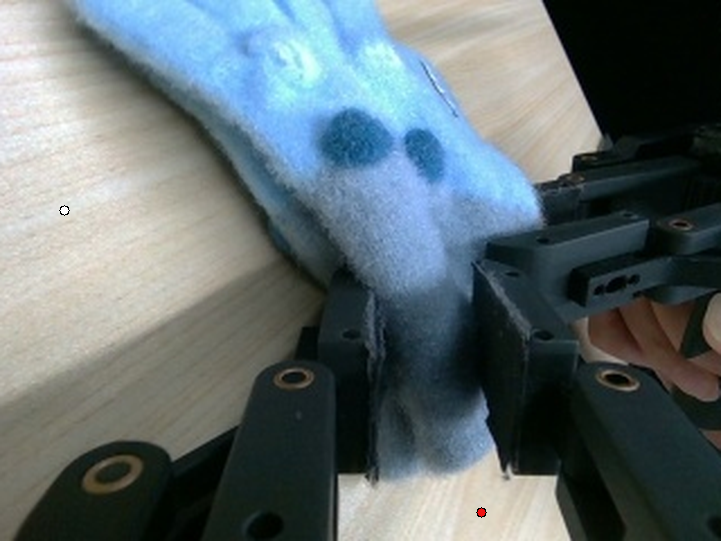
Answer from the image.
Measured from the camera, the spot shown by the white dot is 0.08 m away.
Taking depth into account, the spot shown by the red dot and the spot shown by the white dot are 0.12 m apart.
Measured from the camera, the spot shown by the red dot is 0.13 m away.
